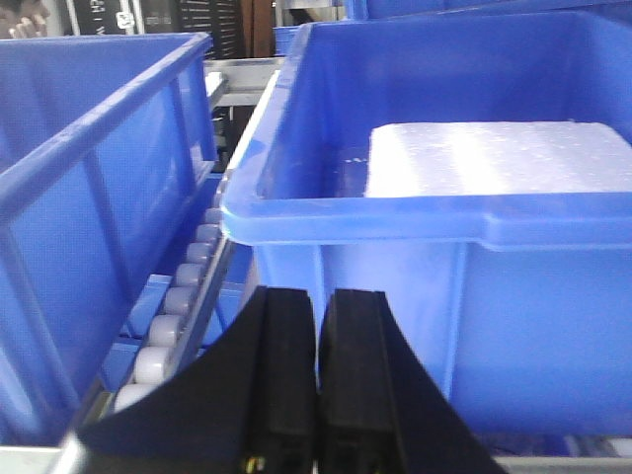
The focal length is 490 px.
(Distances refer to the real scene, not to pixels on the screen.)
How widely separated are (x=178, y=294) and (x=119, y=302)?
0.199ft

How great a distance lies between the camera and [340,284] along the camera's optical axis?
0.825 ft

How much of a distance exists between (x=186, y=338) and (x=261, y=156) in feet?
0.691

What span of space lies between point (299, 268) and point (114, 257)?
20.5cm

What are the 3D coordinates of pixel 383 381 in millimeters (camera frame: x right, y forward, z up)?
(14, 86, -29)

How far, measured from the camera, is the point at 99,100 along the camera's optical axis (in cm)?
60.9

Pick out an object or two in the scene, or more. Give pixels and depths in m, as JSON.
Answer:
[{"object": "blue crate", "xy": [444, 227], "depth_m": 0.211}, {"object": "white foam sheet", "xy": [494, 159], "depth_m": 0.456}]

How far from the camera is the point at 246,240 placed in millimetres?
218

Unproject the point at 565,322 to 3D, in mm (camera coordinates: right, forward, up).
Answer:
(137, 259, -56)

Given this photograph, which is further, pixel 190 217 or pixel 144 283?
pixel 190 217

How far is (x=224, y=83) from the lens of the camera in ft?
3.792

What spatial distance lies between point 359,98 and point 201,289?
334 mm

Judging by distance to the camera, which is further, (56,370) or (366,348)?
(56,370)

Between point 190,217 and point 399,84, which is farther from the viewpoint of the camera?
point 399,84

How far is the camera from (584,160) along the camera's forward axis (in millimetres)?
439

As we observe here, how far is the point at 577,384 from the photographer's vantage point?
11.23 inches

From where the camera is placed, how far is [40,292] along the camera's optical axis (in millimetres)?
289

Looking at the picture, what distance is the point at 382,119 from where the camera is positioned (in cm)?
65.7
